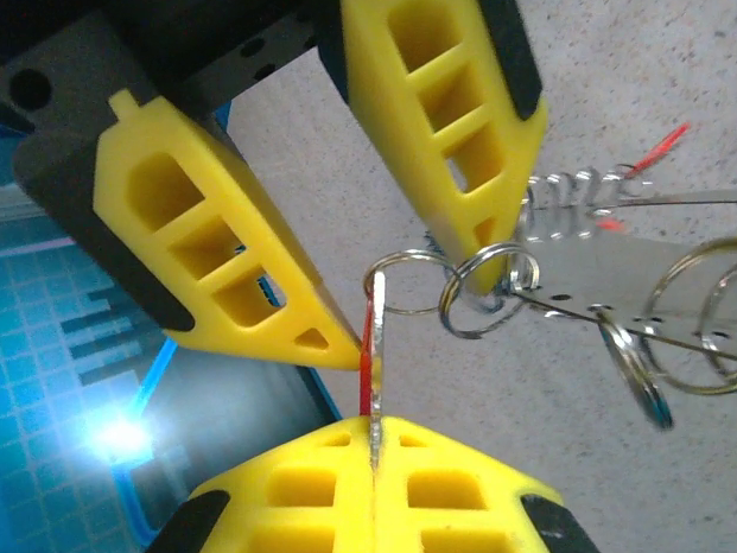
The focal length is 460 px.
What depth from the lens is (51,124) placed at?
7.0 centimetres

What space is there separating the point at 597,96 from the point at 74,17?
1.003 ft

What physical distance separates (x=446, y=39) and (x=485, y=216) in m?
0.033

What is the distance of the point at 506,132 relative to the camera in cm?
8.4

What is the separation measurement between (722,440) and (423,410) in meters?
0.290

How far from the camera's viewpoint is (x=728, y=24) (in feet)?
0.777

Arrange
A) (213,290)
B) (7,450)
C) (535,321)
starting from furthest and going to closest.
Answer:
(7,450)
(535,321)
(213,290)

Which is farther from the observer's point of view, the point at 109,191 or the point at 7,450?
the point at 7,450

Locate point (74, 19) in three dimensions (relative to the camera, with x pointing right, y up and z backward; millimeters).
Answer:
(-46, 40, -71)

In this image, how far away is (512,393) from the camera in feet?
1.367

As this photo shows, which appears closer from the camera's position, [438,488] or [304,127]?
[438,488]

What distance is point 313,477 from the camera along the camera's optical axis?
72 mm

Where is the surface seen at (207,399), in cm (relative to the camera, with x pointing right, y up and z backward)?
(-23.6, -18.0, -67.5)

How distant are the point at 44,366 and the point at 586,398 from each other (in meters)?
0.663

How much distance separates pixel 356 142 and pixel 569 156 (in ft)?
0.795

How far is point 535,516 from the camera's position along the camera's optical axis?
2.30 inches

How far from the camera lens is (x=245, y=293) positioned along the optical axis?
0.095m

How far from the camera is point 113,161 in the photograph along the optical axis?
0.072 meters

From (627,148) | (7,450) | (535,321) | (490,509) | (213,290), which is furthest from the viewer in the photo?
(7,450)

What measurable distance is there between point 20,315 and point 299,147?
0.461 m

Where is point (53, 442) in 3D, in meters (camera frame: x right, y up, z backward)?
(-0.395, -0.208, -0.575)

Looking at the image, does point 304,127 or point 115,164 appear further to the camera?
point 304,127

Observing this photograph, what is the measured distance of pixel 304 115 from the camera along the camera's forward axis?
1.846ft
